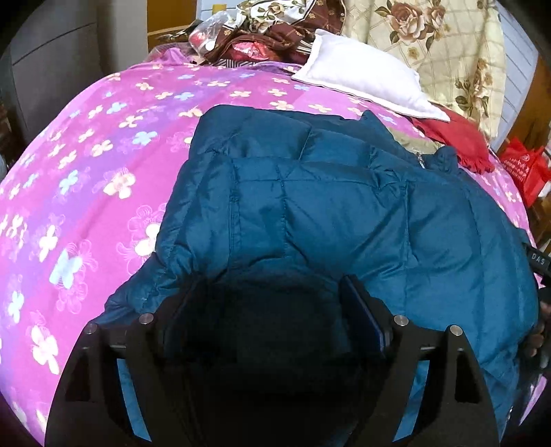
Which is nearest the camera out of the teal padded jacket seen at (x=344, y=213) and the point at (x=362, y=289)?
Of the teal padded jacket seen at (x=344, y=213) and the point at (x=362, y=289), the one in front from the camera's view is the point at (x=362, y=289).

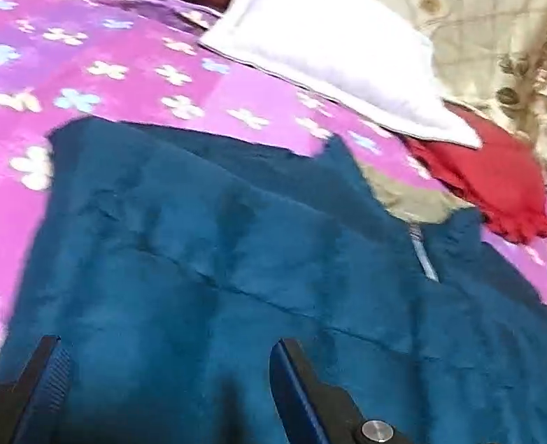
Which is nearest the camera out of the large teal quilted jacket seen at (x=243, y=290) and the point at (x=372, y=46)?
Of the large teal quilted jacket seen at (x=243, y=290) and the point at (x=372, y=46), the one in front from the camera's view is the large teal quilted jacket seen at (x=243, y=290).

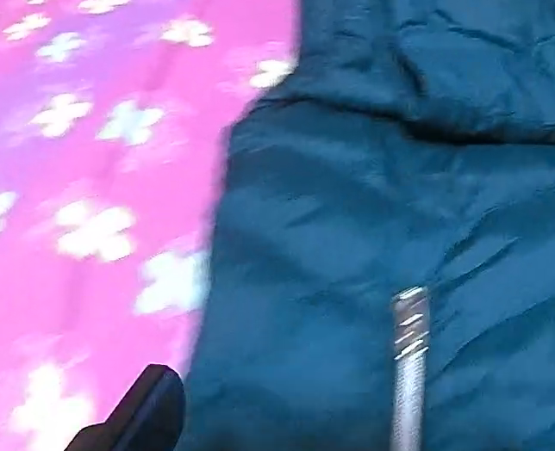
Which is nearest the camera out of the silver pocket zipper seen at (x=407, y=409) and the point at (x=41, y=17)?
Of the silver pocket zipper seen at (x=407, y=409) and the point at (x=41, y=17), the one in front from the camera's view is the silver pocket zipper seen at (x=407, y=409).

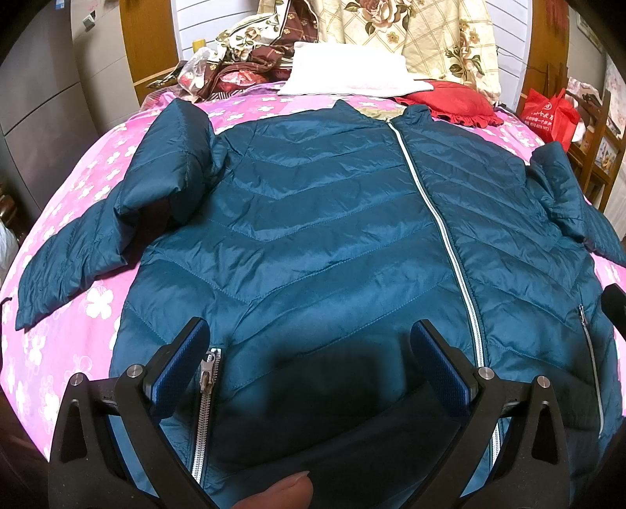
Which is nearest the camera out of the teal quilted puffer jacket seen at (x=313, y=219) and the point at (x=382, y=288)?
Of the teal quilted puffer jacket seen at (x=313, y=219) and the point at (x=382, y=288), the one in front from the camera's view is the point at (x=382, y=288).

